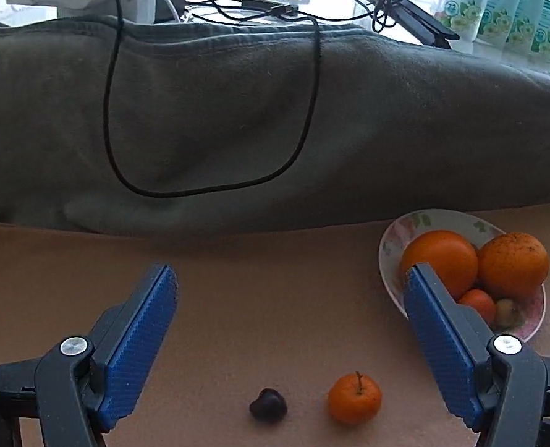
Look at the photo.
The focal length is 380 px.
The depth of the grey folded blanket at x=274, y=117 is 28.6 centimetres.
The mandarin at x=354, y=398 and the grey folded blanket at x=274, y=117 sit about 21.3 centimetres from each other.
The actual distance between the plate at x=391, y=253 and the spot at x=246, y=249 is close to 13.4 centimetres.
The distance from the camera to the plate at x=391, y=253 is 33.9 centimetres.
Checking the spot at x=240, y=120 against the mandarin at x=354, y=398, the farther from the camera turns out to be the spot at x=240, y=120.
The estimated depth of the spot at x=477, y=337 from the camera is 7.8 centimetres.
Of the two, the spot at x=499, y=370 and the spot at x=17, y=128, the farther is the spot at x=17, y=128.
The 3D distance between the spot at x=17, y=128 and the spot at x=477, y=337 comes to 34.0 centimetres.
